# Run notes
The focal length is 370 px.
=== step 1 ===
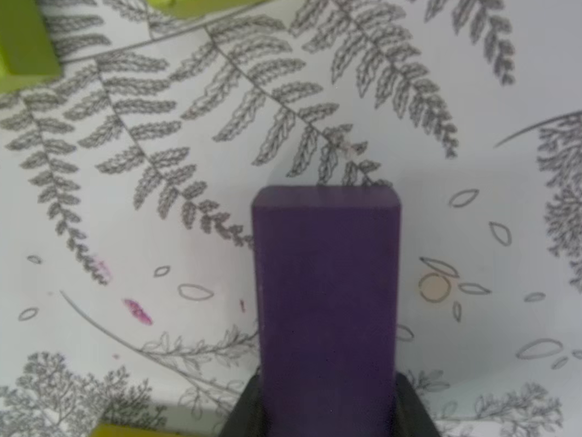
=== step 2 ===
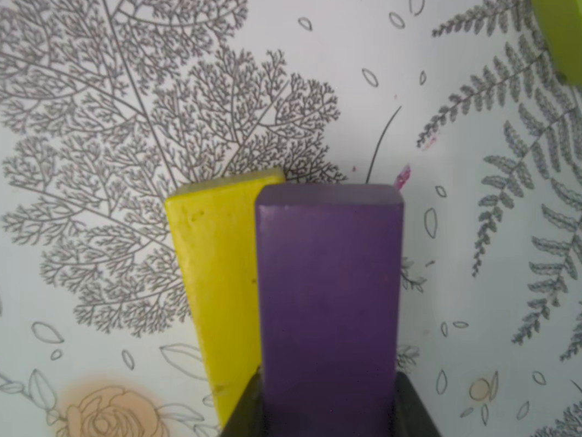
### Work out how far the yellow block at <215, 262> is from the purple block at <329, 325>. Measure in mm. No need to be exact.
about 31 millimetres

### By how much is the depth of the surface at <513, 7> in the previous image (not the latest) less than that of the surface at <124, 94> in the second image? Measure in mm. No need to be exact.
29 millimetres

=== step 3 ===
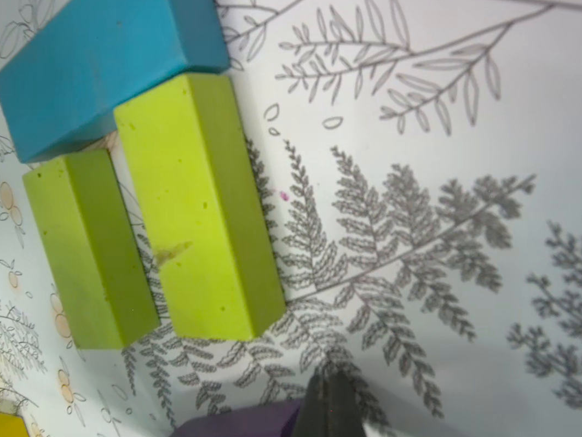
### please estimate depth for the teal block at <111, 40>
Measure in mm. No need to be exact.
about 91 millimetres

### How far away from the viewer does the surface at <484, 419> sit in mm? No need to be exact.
about 79 millimetres

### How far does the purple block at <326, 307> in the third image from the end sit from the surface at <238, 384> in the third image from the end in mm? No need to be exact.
about 40 millimetres

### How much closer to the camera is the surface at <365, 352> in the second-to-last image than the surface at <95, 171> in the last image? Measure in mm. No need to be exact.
42 millimetres

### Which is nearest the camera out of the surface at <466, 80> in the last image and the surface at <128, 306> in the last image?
the surface at <466, 80> in the last image

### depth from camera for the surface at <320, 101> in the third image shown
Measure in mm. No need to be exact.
about 80 millimetres

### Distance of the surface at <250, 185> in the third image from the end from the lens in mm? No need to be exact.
about 84 millimetres

